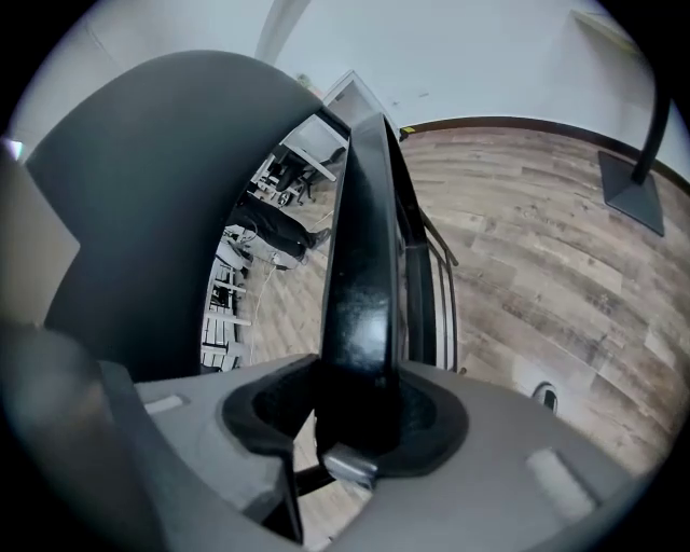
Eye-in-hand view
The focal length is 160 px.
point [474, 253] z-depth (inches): 25
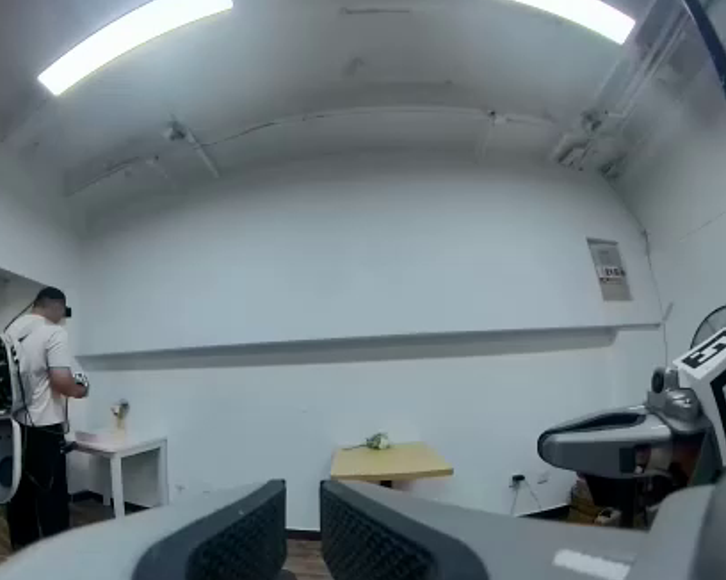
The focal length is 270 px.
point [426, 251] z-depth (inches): 82
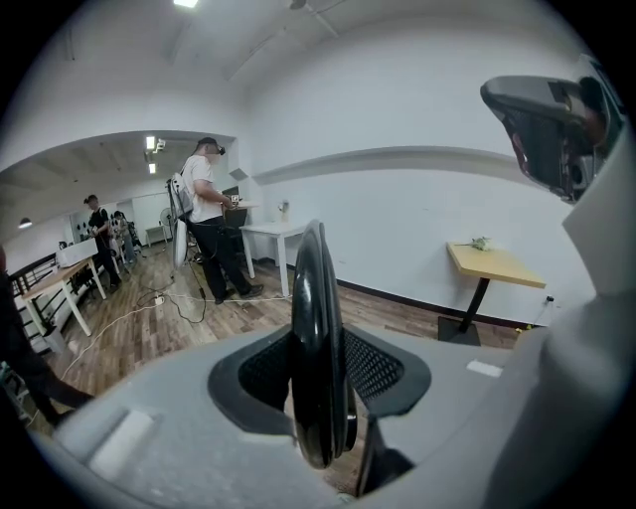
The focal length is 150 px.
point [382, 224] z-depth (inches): 55
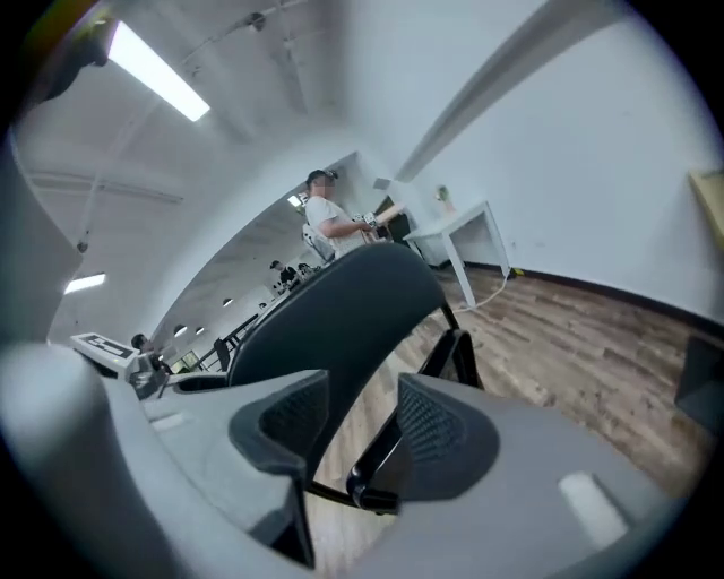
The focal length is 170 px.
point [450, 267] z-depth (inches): 92
